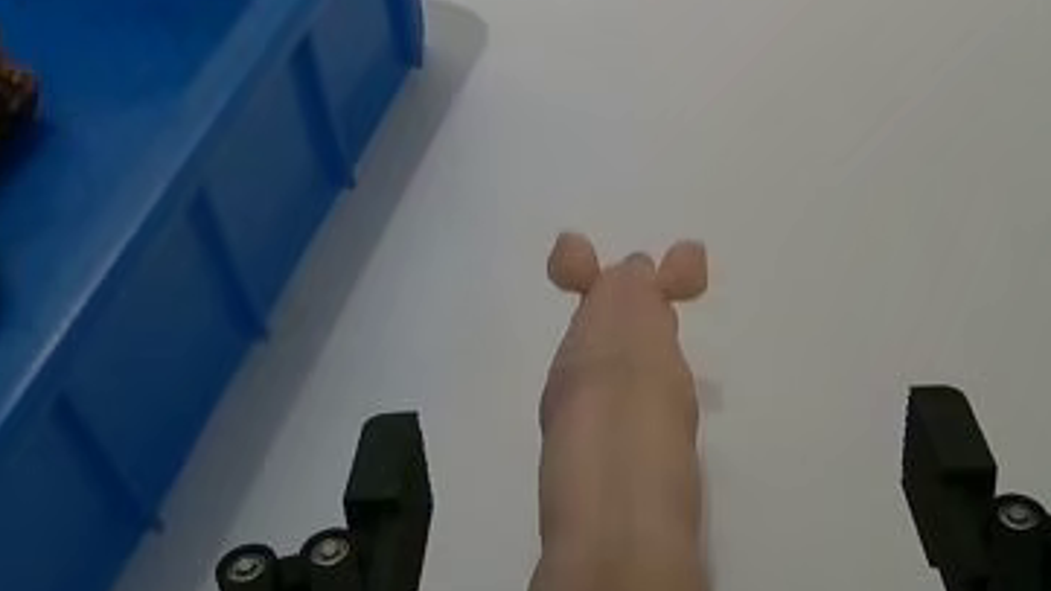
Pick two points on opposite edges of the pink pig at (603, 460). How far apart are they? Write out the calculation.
Real span ≈ 2.7 cm
Edge pixels: (540, 461), (703, 459)
Apparent span = √((703 − 540)² + (461 − 459)²) = 163 px
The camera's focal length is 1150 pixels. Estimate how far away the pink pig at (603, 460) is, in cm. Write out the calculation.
Depth = focal length × real span ÷ apparent span = 1150 × 2.7 ÷ 163 = 19.0 cm
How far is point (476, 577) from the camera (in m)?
0.227
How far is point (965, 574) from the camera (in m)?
0.151
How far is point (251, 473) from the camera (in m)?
0.238
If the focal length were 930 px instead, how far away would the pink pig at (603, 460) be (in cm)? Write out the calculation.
Depth = focal length × real span ÷ apparent span = 930 × 2.7 ÷ 163 = 15.4 cm
